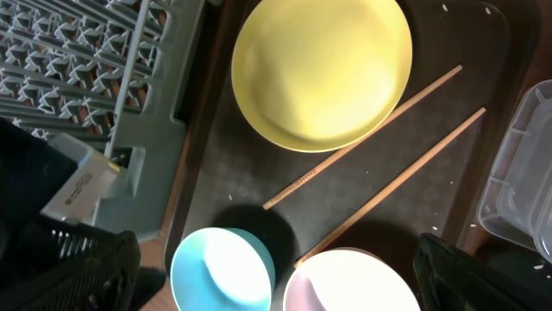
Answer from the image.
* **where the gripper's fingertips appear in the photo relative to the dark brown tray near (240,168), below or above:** Below.
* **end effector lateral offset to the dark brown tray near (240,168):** 0.04 m to the left.
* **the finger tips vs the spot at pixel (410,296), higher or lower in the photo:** Higher.
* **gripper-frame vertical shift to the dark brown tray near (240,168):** 0.08 m down.
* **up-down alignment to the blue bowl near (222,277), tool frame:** 0.20 m down.
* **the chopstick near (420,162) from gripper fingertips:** 0.22 m.
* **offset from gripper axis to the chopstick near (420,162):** 0.14 m to the right, then 0.05 m down.
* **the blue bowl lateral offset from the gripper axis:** 0.06 m to the left.
